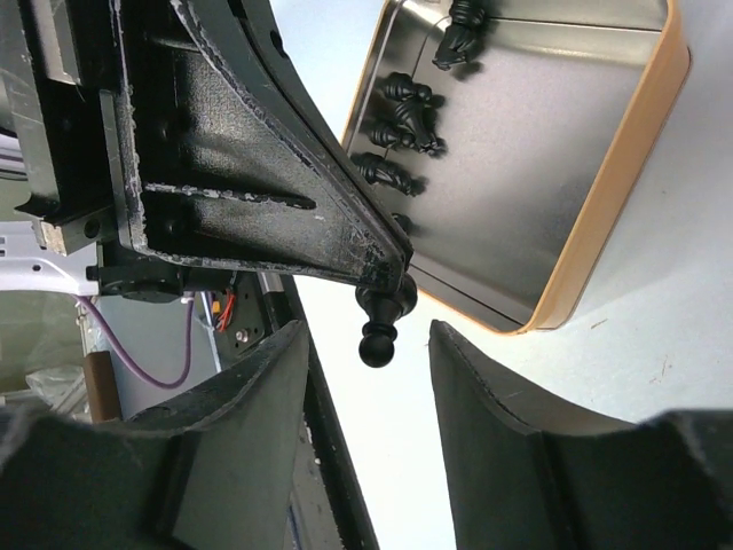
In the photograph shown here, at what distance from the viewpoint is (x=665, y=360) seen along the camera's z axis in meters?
0.237

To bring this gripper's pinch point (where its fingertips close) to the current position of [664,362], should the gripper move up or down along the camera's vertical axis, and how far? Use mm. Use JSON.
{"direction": "down", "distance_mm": 29}

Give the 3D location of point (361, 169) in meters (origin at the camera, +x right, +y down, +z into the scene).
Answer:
(-0.008, -0.084, 0.348)

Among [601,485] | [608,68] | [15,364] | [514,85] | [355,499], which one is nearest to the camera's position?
[601,485]

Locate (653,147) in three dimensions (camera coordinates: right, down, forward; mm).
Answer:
(154, -71, 241)

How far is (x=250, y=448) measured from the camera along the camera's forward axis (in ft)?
0.261

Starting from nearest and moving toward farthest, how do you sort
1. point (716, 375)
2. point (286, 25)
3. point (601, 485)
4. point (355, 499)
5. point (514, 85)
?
point (601, 485) → point (716, 375) → point (514, 85) → point (355, 499) → point (286, 25)

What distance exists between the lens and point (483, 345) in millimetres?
308

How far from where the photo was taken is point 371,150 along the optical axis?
35.0 cm

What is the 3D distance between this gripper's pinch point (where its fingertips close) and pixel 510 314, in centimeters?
16.8

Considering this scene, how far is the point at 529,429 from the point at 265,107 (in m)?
0.098

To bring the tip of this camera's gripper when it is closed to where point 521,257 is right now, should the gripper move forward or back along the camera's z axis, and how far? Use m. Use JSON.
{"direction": "forward", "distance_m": 0.137}

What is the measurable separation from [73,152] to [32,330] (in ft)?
6.457

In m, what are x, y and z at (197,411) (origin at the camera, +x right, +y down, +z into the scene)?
(-0.029, 0.022, 0.074)

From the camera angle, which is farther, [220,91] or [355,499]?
[355,499]

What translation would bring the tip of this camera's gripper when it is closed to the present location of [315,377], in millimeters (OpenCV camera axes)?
(-53, 80, 286)

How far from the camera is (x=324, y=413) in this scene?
1.400ft

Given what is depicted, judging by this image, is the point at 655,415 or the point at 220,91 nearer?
the point at 220,91

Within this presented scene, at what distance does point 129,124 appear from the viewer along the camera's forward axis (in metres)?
0.117

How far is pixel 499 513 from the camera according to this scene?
0.230 feet

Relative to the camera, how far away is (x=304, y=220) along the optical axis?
13.6 cm

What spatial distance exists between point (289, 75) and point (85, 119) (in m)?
0.059

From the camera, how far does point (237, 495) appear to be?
7.2 centimetres

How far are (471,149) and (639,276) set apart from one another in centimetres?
13.7

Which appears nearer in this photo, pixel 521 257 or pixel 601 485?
pixel 601 485

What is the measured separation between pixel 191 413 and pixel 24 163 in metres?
0.096

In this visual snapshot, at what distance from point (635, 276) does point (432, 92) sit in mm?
193
